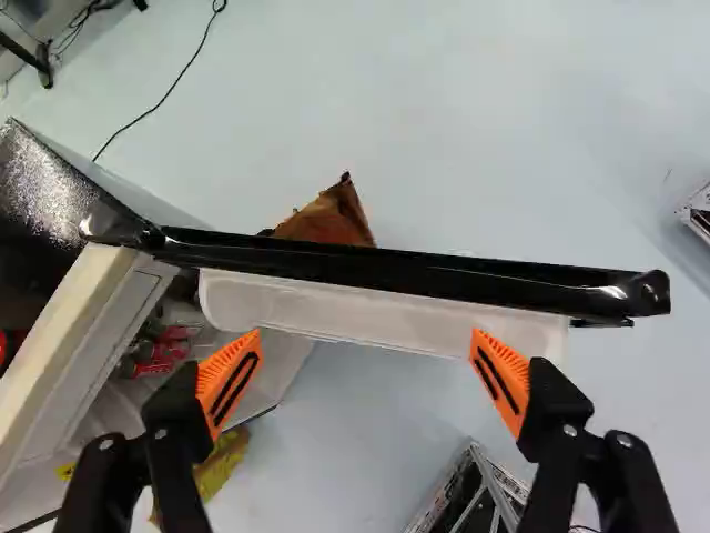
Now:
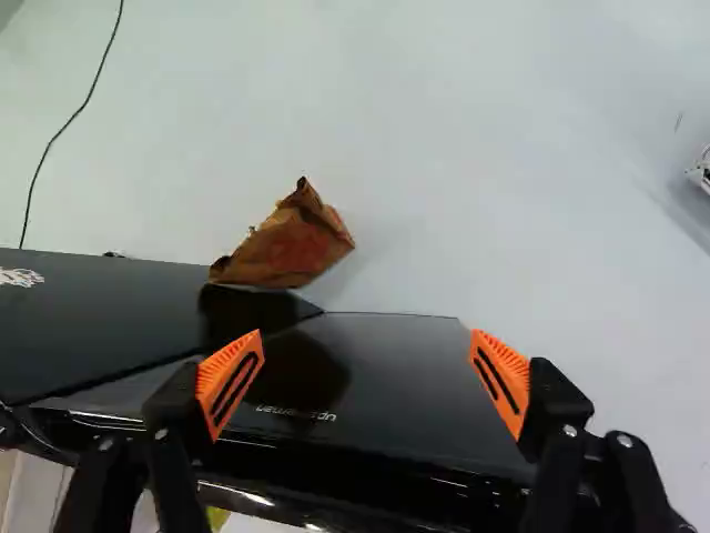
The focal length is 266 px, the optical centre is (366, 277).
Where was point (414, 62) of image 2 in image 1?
[444, 108]
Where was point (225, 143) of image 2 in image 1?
[274, 152]
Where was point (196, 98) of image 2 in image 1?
[256, 115]
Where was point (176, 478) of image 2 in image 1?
on the gripper
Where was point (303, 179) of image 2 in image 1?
[347, 174]
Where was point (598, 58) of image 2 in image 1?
[598, 120]
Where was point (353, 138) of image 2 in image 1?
[386, 160]
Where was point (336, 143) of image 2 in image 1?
[371, 163]
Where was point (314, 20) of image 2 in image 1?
[365, 69]
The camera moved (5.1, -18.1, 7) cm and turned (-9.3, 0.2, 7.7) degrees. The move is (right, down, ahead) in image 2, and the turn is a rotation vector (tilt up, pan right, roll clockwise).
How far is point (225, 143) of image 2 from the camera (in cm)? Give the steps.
In image 1: (274, 152)
Lens distortion: small
Without the rotation = (274, 152) rotated by (9.3, -0.2, -7.7) degrees = (244, 110)
Shift in y = 110 - 143 = -33 px
Pixels from centre = 110 - 277 = -167 px
Depth = (focal length * move down - pixels from centre * move ahead) / shift = (266 * (-18.1) - (-167) * 7) / (-33) = (-4814.6 - (-1169)) / (-33) = -3645.6 / (-33) = 110.5 cm
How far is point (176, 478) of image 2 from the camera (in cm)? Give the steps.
In image 1: it moves with the camera, so can't triangulate
Estimated depth ~ 8.8 cm
